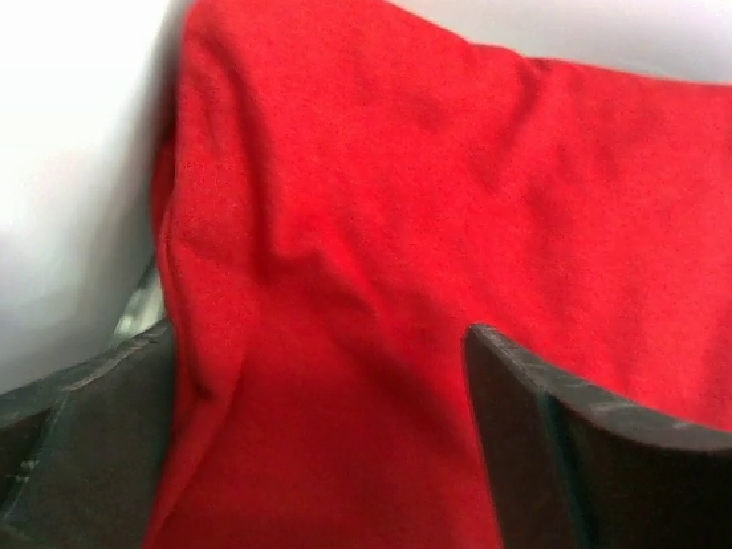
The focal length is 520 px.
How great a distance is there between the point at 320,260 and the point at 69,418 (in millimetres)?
96

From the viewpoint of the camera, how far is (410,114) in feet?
0.657

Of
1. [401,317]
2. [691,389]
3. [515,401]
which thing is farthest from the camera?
[691,389]

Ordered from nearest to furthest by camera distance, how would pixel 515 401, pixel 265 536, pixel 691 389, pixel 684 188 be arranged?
pixel 515 401, pixel 265 536, pixel 691 389, pixel 684 188

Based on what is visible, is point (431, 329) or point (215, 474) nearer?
point (215, 474)

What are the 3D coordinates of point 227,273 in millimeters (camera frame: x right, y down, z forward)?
(-44, 0, 162)

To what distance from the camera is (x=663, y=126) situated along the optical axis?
23.0cm

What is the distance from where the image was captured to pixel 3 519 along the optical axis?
69mm

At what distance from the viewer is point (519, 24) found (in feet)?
0.767

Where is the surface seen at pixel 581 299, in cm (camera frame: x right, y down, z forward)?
(8.2, 0.9, 20.1)

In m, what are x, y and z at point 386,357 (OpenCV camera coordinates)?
(0.007, 0.027, 0.173)

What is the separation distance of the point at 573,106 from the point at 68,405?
8.53 inches

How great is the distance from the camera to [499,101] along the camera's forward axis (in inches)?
8.45

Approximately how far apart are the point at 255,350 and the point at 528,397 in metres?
0.094

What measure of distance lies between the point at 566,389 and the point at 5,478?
9.1cm

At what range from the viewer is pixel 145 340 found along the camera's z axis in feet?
0.405

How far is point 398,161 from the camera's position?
196mm

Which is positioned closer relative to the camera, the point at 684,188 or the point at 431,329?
the point at 431,329

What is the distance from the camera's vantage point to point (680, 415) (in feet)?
0.654

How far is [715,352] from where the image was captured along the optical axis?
0.691 feet

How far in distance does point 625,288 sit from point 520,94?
0.089m

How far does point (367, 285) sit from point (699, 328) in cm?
13.8
